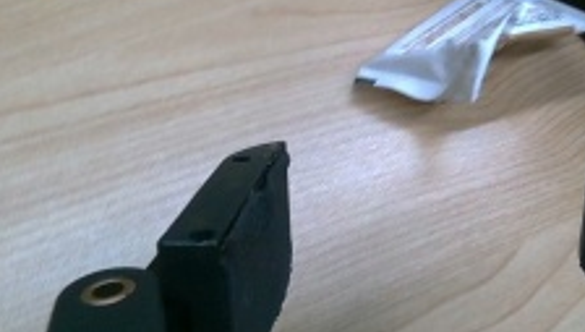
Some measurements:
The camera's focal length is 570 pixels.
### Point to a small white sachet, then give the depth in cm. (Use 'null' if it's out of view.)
(474, 40), 14.9 cm

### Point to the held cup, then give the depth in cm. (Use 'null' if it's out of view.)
null

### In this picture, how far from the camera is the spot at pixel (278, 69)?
Roughly 16.4 cm

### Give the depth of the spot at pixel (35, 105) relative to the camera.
Roughly 15.8 cm

